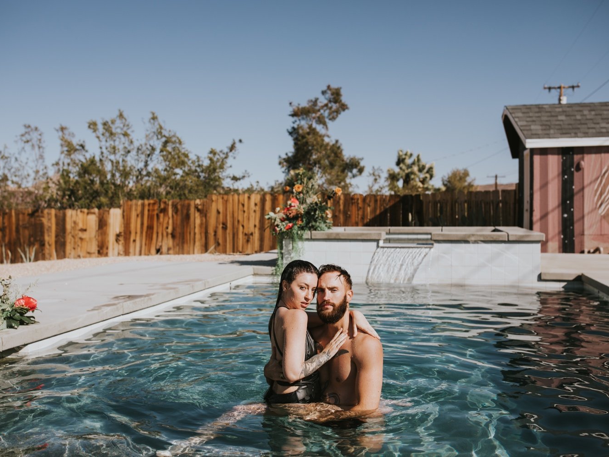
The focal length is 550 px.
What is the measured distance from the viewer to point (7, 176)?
72.1 feet

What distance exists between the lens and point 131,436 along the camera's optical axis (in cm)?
343

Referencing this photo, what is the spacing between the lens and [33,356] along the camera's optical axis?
511 cm

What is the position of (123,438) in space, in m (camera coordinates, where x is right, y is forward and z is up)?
(-1.11, 3.38, -1.29)

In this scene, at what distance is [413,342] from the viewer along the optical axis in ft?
19.5

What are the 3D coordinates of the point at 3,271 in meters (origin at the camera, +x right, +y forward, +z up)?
(-6.93, 12.70, -0.98)

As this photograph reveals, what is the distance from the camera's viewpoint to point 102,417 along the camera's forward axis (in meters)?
3.74

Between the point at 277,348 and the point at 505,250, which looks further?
the point at 505,250

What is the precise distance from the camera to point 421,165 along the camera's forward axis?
50447mm

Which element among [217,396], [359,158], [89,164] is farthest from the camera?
[359,158]

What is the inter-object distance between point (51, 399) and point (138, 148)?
1638cm

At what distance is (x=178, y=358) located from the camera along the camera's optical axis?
17.6ft

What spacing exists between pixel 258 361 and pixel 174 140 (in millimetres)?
15623

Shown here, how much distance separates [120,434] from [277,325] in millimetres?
1249

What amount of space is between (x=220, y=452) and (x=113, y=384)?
5.60 feet

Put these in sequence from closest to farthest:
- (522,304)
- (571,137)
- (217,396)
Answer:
(217,396), (522,304), (571,137)

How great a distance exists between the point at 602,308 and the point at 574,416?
13.9 ft

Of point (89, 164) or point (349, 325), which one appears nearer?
point (349, 325)

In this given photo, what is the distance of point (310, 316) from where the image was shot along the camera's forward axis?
141 inches

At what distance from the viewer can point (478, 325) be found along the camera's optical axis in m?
6.65

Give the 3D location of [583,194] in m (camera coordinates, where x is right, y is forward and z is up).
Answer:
(7.33, 14.55, 0.89)

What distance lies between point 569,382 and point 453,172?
53.6 metres

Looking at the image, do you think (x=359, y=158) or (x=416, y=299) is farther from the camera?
(x=359, y=158)
